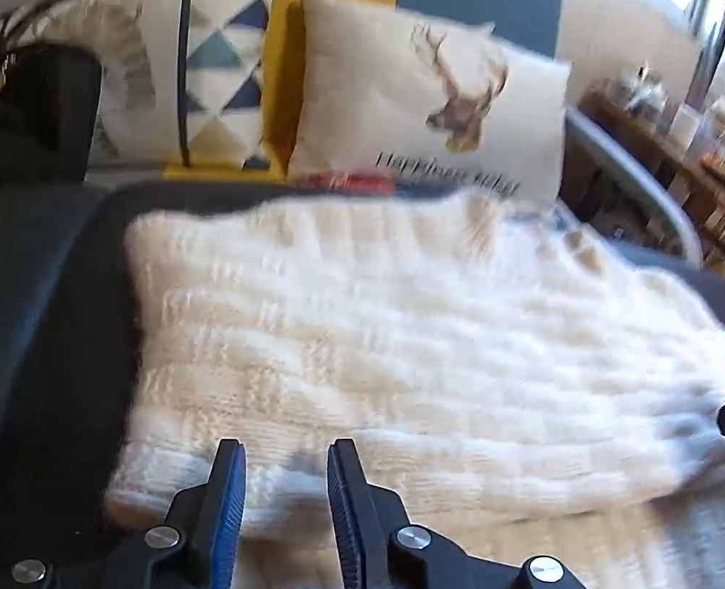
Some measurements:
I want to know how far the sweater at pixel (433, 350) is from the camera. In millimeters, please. About 164 millimeters from the camera.
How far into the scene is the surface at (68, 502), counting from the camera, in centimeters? The surface at (68, 502) sits about 11.5 centimeters away.
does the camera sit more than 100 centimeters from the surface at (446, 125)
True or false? False.
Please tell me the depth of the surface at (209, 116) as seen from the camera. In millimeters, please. Roughly 575 millimeters from the viewpoint.
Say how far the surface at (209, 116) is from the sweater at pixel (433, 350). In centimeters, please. Best guess: 55.1 centimeters.
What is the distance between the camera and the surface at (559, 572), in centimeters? I'd say 6.5 centimeters.
